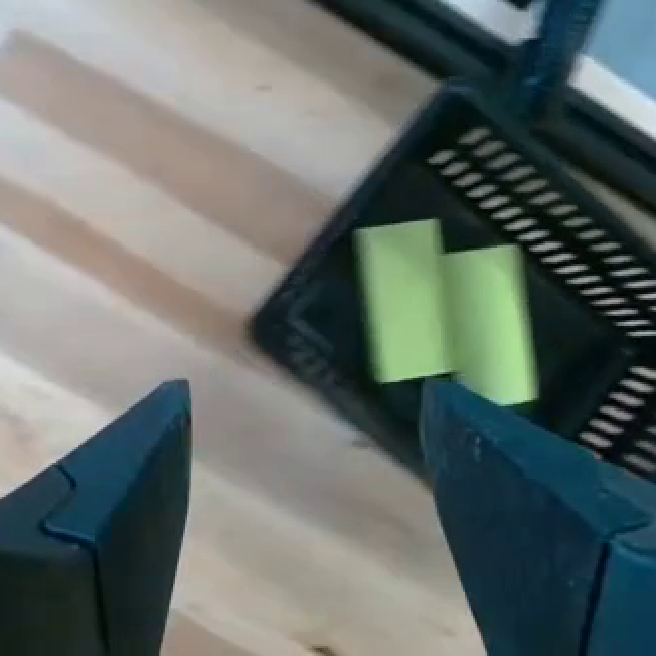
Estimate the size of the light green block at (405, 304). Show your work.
Actual size ~ 5.9 cm
Endpoints: (395, 226), (415, 376)
Apparent size = sqrt((415 - 395)**2 + (376 - 226)**2) = 151 px
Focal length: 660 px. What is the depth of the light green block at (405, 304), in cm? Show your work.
Depth = focal length * actual size / apparent size = 660 * 5.9 / 151 = 25.8 cm
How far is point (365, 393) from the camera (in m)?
0.269
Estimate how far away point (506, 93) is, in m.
0.249
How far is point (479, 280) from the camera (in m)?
0.248
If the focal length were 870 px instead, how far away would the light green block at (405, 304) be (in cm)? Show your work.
Depth = focal length * actual size / apparent size = 870 * 5.9 / 151 = 34.0 cm
